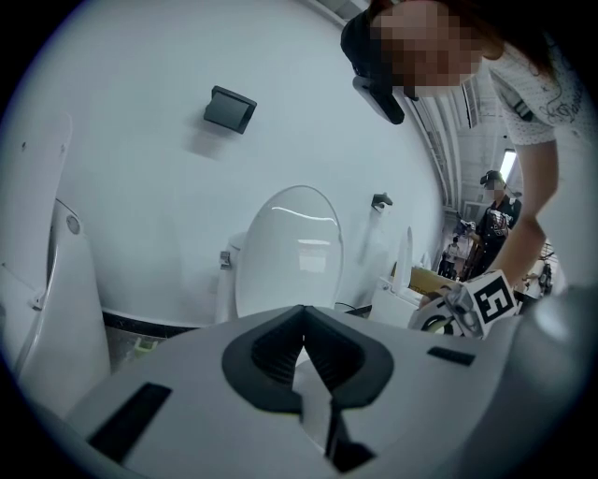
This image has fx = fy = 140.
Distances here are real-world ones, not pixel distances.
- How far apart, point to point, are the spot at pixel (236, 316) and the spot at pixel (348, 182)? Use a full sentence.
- Taking depth into account, the spot at pixel (236, 316) and the spot at pixel (348, 182) are 34.4 inches apart.
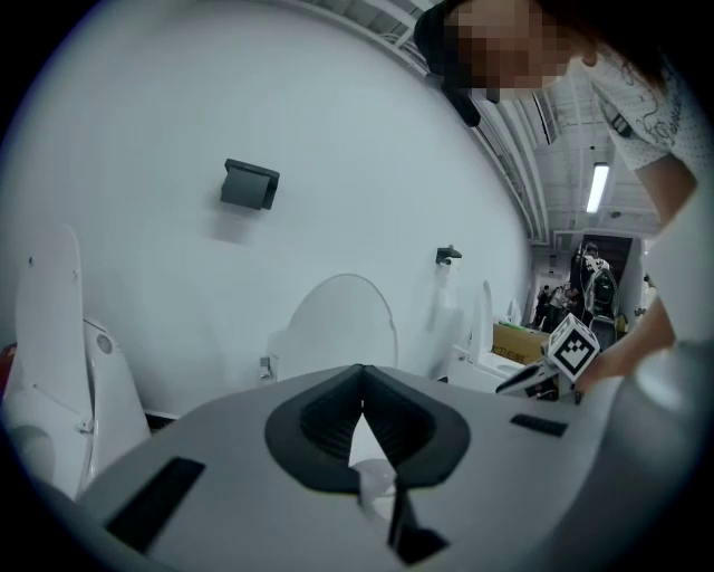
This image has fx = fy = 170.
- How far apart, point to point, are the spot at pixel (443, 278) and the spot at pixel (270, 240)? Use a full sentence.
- Taking depth into account, the spot at pixel (443, 278) and the spot at pixel (270, 240) are 41.3 inches apart.
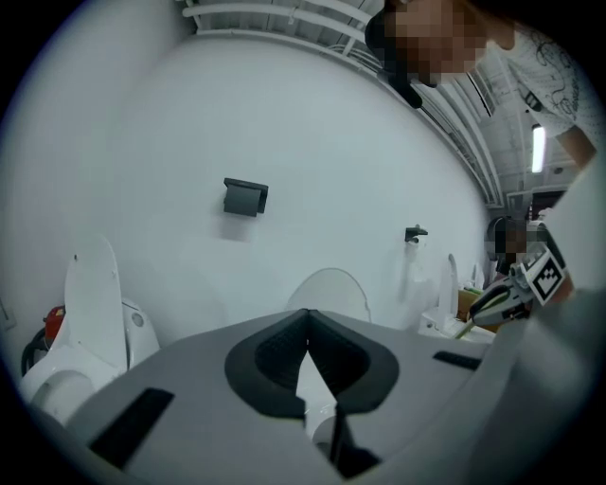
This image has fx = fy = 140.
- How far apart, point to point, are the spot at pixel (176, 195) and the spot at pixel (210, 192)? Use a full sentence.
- Taking depth into account, the spot at pixel (176, 195) and the spot at pixel (210, 192) are 6.6 inches apart.
